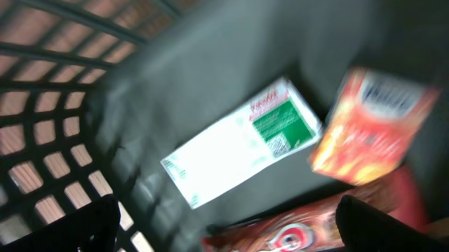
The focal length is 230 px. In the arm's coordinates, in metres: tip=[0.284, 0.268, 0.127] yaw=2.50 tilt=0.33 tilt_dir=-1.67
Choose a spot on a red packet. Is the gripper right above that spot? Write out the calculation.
Red packet: pixel (302, 227)
Where the gripper would land: (242, 151)
Error right in the picture: about 0.048 m
Error up in the picture: about -0.056 m
Picture right, in the arm's axes = (cos(yaw), sin(yaw)) = (cos(2.50), sin(2.50)) = (-0.801, 0.598)
Picture up, in the arm's axes = (-sin(yaw), cos(yaw)) = (-0.598, -0.801)
Move = error right * picture right + error up * picture up = 0.048 * (-0.801, 0.598) + (-0.056) * (-0.598, -0.801) = (-0.005, 0.074) m
New position = tip + move = (0.284, 0.268) + (-0.005, 0.074) = (0.279, 0.342) m
Distance to move = sqrt((-0.005)^2 + 0.074^2) = 0.074 m
Lined up (within 0.02 m)? 0.074 >= 0.02, so no
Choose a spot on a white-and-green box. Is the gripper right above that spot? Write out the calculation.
White-and-green box: pixel (242, 141)
Where the gripper would land: (242, 151)
Error right in the picture: about 0.000 m
Error up in the picture: about 0.009 m
Picture right, in the arm's axes = (cos(yaw), sin(yaw)) = (cos(2.50), sin(2.50)) = (-0.801, 0.598)
Picture up, in the arm's axes = (-sin(yaw), cos(yaw)) = (-0.598, -0.801)
Move = error right * picture right + error up * picture up = 0.000 * (-0.801, 0.598) + 0.009 * (-0.598, -0.801) = (-0.005, -0.007) m
New position = tip + move = (0.284, 0.268) + (-0.005, -0.007) = (0.279, 0.261) m
Distance to move = sqrt((-0.005)^2 + (-0.007)^2) = 0.009 m
Lined up (within 0.02 m)? 0.009 < 0.02, so yes
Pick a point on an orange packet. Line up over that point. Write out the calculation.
Orange packet: pixel (372, 122)
Where the gripper would land: (242, 151)
Error right in the picture: about 0.085 m
Error up in the picture: about 0.028 m
Picture right, in the arm's axes = (cos(yaw), sin(yaw)) = (cos(2.50), sin(2.50)) = (-0.801, 0.598)
Picture up, in the arm's axes = (-sin(yaw), cos(yaw)) = (-0.598, -0.801)
Move = error right * picture right + error up * picture up = 0.085 * (-0.801, 0.598) + 0.028 * (-0.598, -0.801) = (-0.085, 0.028) m
New position = tip + move = (0.284, 0.268) + (-0.085, 0.028) = (0.199, 0.296) m
Distance to move = sqrt((-0.085)^2 + 0.028^2) = 0.089 m
Lined up to begin with (within 0.02 m)? 0.089 >= 0.02, so no
